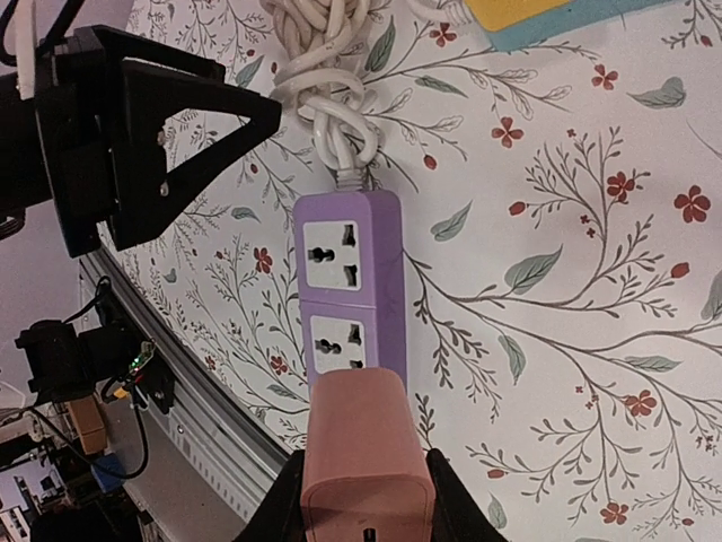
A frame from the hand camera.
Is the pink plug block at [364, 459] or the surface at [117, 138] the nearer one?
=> The pink plug block at [364, 459].
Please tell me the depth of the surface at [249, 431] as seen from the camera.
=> 31.1 centimetres.
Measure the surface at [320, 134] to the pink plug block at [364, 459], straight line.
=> 16.3 centimetres.
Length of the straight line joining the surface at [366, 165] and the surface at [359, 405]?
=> 14.9 centimetres.
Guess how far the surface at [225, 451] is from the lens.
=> 34.3 centimetres.
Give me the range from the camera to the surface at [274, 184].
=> 24.6 centimetres.
